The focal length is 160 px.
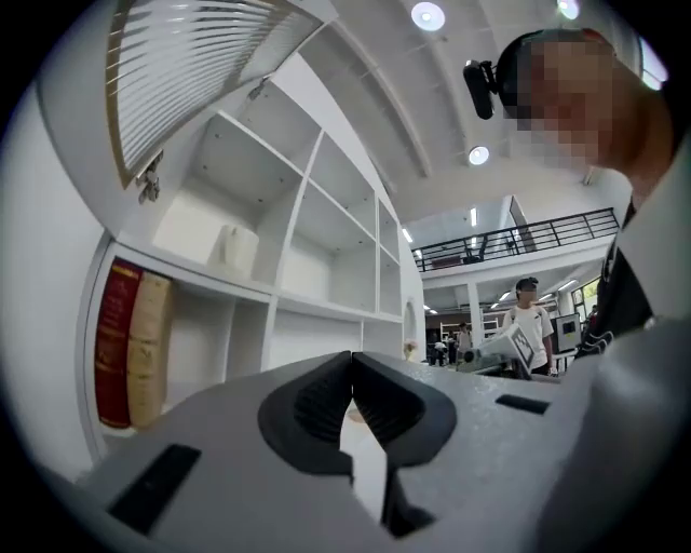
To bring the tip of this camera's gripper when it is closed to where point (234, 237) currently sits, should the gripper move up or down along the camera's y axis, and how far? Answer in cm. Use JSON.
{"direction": "up", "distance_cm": 11.9}

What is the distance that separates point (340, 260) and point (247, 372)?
586mm

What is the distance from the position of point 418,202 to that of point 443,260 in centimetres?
203.4

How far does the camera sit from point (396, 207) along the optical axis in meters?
5.035

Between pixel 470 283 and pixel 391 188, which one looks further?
pixel 391 188

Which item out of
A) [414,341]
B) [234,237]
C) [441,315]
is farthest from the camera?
[441,315]

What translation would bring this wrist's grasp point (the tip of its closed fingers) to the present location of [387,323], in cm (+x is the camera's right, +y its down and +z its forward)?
(20.4, 20.3, 72.1)

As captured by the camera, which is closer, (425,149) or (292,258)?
(292,258)

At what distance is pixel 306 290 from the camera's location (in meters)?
0.636

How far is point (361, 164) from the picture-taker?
130.4 cm

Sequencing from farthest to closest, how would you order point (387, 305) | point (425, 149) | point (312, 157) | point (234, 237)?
1. point (425, 149)
2. point (387, 305)
3. point (312, 157)
4. point (234, 237)

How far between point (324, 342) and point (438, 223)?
5.755m

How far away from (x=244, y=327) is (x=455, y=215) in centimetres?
609.0

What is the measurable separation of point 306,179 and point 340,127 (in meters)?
1.279

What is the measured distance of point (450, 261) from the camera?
4024 mm

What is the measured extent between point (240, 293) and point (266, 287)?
0.154ft

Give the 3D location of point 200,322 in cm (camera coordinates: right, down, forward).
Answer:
(-36.3, 11.7, 31.5)

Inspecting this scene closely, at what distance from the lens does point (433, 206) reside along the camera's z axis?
446.2cm

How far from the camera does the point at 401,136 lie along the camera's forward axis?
337.6 cm

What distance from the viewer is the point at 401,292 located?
2.730ft

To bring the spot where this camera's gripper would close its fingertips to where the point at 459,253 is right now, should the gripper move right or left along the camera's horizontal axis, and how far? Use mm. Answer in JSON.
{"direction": "right", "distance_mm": 3023}

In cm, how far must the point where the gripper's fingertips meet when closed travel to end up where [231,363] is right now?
39.4

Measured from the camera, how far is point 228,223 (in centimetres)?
42.4

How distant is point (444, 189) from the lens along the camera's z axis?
426.1 centimetres

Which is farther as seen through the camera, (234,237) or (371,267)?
(371,267)

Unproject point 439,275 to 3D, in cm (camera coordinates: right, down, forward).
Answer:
(238.0, 1.8, 384.8)

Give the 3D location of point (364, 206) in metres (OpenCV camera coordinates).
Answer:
(0.088, -0.348, 0.788)
